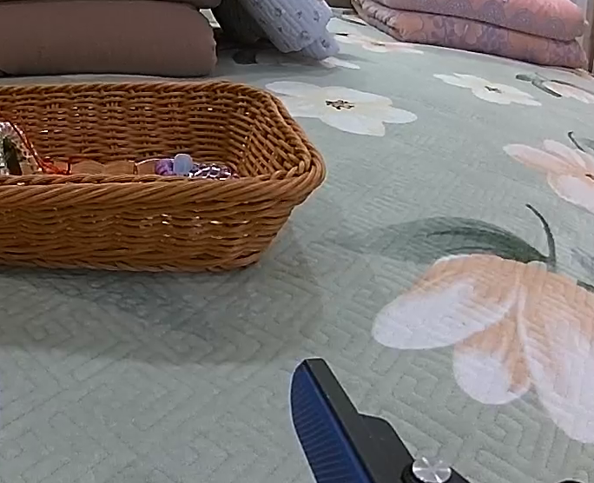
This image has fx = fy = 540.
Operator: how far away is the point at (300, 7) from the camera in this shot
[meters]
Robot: 0.732 meters
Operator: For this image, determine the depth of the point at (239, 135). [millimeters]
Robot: 390 millimeters
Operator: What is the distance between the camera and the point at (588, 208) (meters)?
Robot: 0.446 meters
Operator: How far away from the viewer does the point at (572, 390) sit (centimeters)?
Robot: 23.9 centimeters
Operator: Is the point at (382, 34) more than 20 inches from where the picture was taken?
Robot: yes
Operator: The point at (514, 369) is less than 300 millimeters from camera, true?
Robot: yes
